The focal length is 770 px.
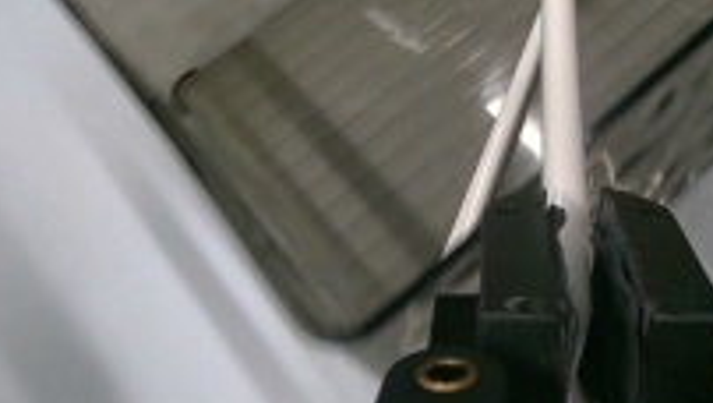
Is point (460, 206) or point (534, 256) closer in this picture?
point (534, 256)

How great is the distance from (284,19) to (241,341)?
11.8cm

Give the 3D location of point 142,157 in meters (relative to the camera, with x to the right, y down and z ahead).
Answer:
(-0.071, -0.015, 0.278)

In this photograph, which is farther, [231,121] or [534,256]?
[231,121]

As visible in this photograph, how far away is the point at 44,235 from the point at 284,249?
0.09 metres

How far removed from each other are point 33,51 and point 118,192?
0.266ft

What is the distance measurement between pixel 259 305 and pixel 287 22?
4.14 inches

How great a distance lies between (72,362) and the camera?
0.822 feet

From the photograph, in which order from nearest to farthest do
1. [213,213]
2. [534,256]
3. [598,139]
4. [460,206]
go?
[534,256]
[598,139]
[460,206]
[213,213]

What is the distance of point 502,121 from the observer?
238mm

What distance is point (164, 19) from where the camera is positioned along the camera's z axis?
26.5cm

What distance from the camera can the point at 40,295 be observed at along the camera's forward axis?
0.27 metres

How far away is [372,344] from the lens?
0.14 meters

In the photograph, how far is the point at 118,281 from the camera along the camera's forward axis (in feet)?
0.85

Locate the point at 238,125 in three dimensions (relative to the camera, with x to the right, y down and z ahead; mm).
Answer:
(-38, -26, 270)

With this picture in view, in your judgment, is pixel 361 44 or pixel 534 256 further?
pixel 361 44

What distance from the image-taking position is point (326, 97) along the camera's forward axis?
10.41 inches

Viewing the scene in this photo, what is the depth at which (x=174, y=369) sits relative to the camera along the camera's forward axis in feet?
0.78

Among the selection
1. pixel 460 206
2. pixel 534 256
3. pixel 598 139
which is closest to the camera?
pixel 534 256

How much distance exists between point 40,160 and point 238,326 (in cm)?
10.4

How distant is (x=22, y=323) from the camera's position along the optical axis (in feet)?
0.86

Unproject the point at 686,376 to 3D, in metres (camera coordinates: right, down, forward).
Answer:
(0.031, 0.017, 0.069)

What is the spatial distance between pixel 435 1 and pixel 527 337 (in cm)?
21.3
